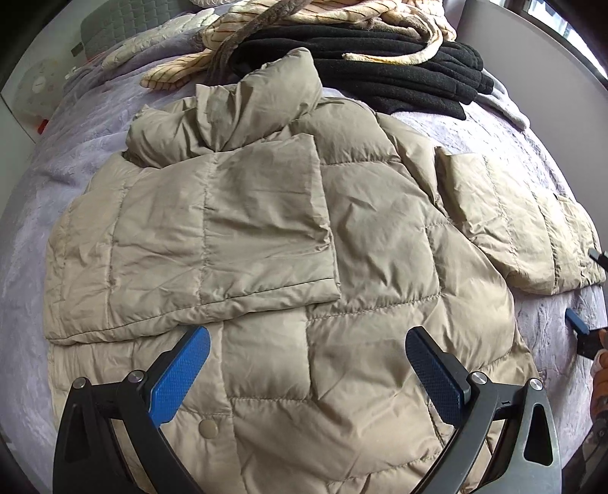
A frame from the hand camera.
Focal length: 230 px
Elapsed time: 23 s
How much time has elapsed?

23 seconds

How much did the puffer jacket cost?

I can't tell the jacket's price from the photo.

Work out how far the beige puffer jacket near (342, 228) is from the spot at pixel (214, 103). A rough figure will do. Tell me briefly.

approx 18 cm

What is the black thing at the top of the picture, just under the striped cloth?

A pile of folded black fabric

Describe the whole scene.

A beige puffer jacket is spread out on a pale purple, soft-looking cover, with one sleeve folded across its front. Dark fabric and striped cloth are piled behind it. Black gripper fingers with blue pads reach in from the bottom, and part of another gripper and a hand show at the right edge.

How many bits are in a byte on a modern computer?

Eight bits

